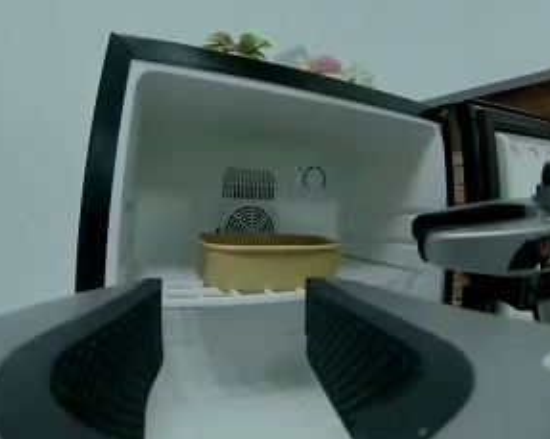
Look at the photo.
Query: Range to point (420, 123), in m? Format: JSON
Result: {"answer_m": 0.336}
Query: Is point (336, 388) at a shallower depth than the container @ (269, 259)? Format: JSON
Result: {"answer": true}
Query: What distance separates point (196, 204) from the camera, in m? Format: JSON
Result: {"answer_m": 0.419}
